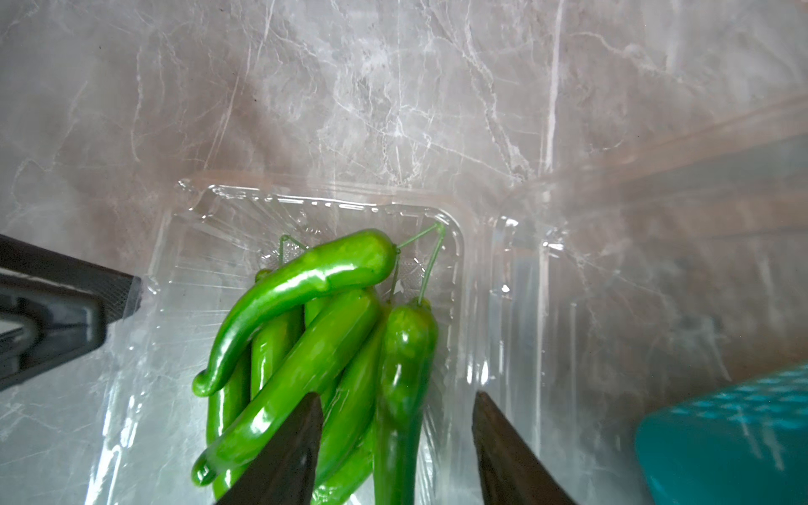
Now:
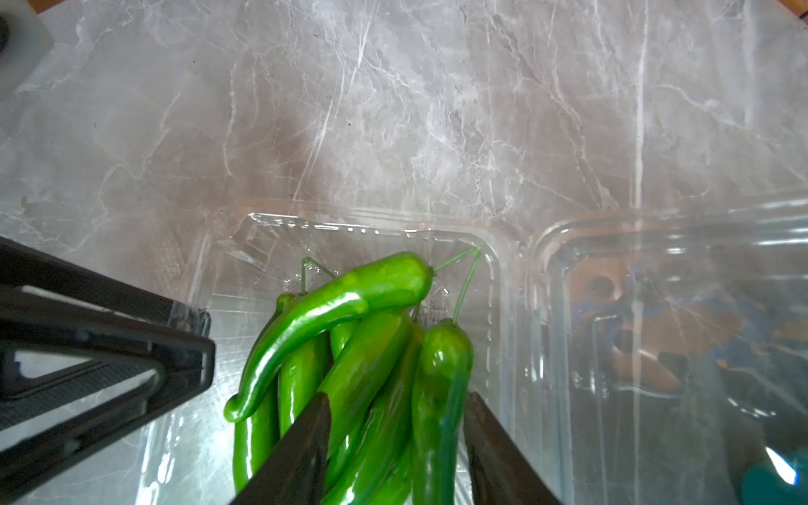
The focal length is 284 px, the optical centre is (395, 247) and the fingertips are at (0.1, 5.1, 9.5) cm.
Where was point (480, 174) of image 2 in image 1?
[387, 142]
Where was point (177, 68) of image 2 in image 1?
[83, 55]
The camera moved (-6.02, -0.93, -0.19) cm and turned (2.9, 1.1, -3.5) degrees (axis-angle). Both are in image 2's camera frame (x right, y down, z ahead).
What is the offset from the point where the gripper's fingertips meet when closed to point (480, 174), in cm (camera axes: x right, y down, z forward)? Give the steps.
Same point in image 1: (387, 142)
Lens distortion: small
With the camera's turn undone = (387, 142) rotated by (-2.9, -1.1, 3.5) degrees = (388, 158)
Disparity in x = 388 - 480 = -92 px
Pixels from centre = 388 - 395 = -7 px
Depth = (focal length * move right - pixels from centre * move ahead) / disparity = (284 * (-6.02) - (-7) * (-0.19)) / (-92) = (-1709.68 - 1.33) / (-92) = -1711.01 / (-92) = 18.6 cm
Right of the camera: about 5.6 cm
Down from the camera: about -4.5 cm
From the fingertips = (right, down, depth) - fingertips = (5.6, -4.5, 18.6) - (0.1, 5.1, 9.5) = (5.5, -9.6, 9.1) cm
Between the fingers? no
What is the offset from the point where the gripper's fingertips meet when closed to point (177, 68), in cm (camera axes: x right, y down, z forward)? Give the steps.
Same point in image 1: (83, 55)
Lens distortion: small
With the camera's turn undone = (83, 55) rotated by (-2.9, -1.1, 3.5) degrees = (94, 53)
Disparity in x = 94 - 177 = -83 px
Pixels from centre = 94 - 395 = -301 px
Depth = (focal length * move right - pixels from centre * move ahead) / disparity = (284 * (-6.02) - (-301) * (-0.19)) / (-83) = (-1709.68 - 57.19) / (-83) = -1766.87 / (-83) = 21.3 cm
Right of the camera: about -16.5 cm
Down from the camera: about -12.6 cm
From the fingertips = (right, down, depth) - fingertips = (-16.5, -12.6, 21.3) - (0.1, 5.1, 9.5) = (-16.6, -17.7, 11.8) cm
Between the fingers? no
